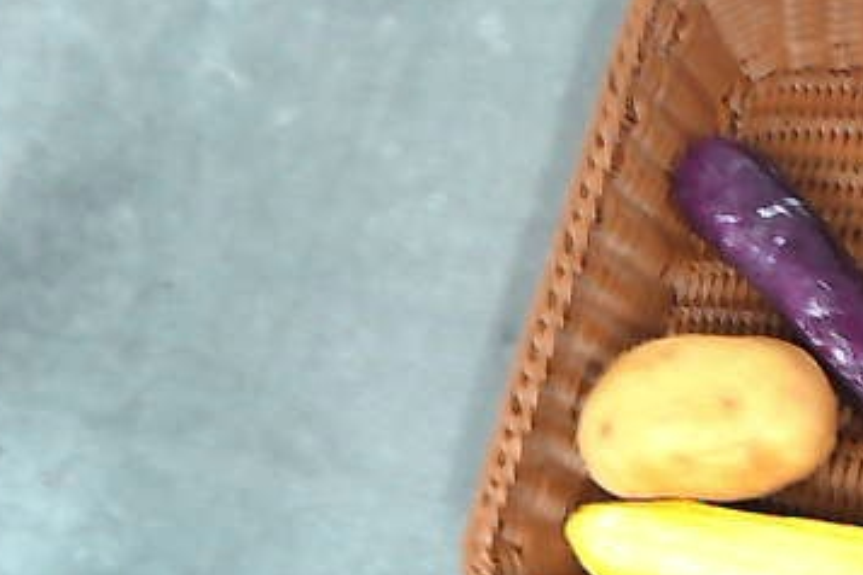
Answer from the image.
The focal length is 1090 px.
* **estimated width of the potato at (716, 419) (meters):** 0.057
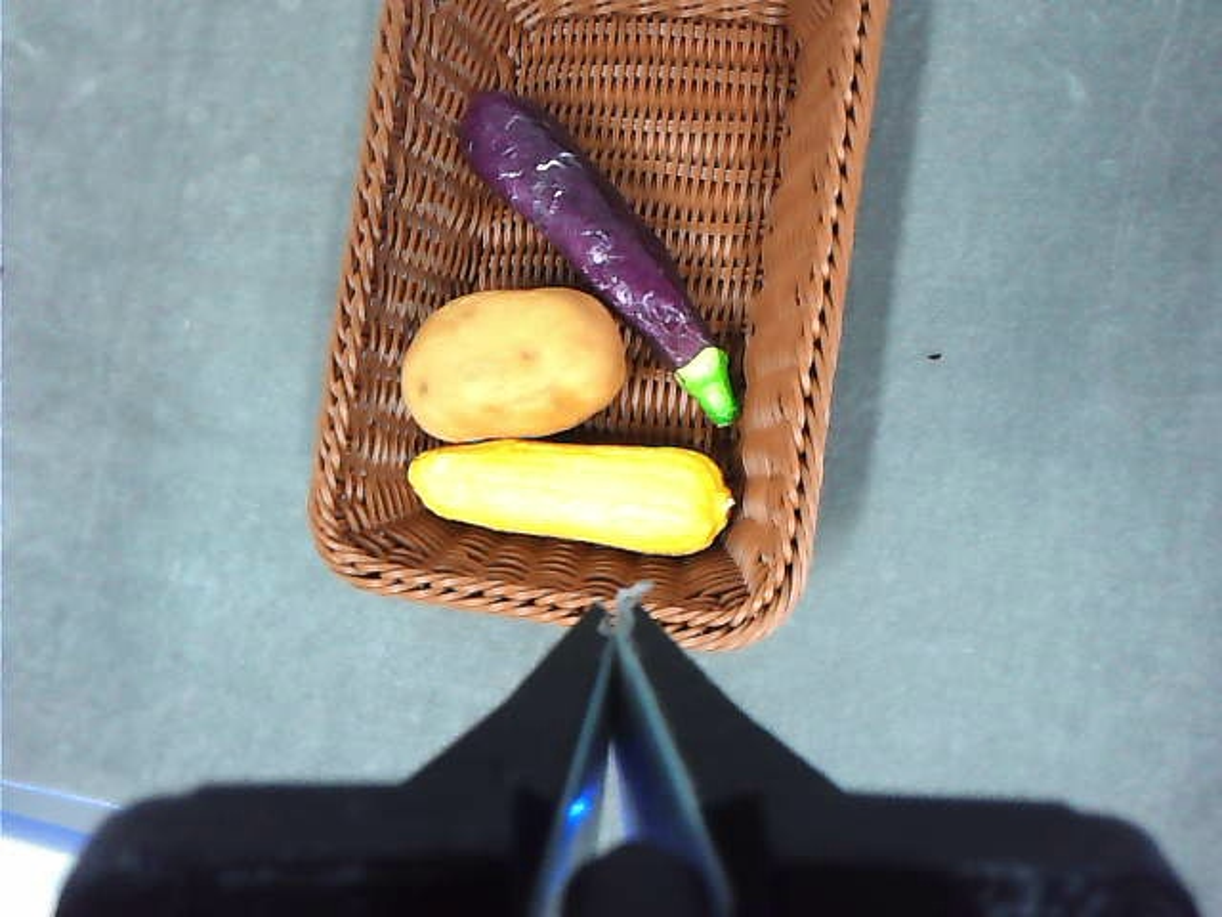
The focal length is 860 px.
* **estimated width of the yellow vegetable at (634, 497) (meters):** 0.036
